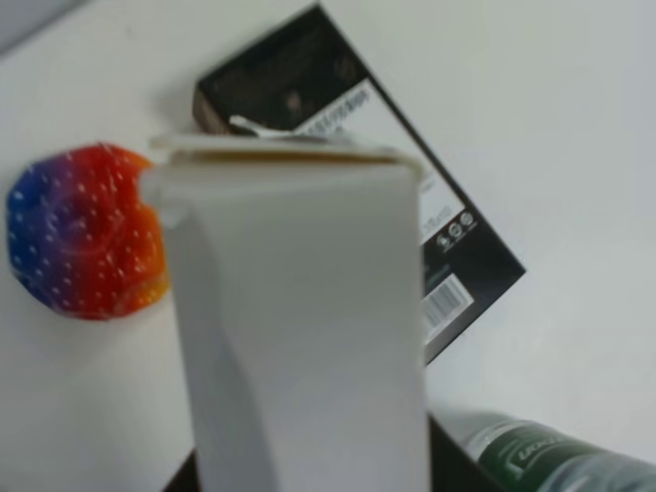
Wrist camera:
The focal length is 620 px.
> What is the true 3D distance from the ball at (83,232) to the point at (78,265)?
11 mm
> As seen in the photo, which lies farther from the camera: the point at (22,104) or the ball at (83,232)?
The point at (22,104)
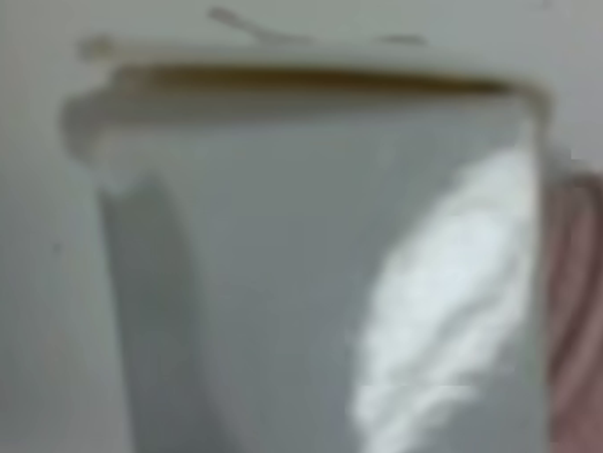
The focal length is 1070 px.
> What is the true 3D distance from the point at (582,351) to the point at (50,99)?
151 mm
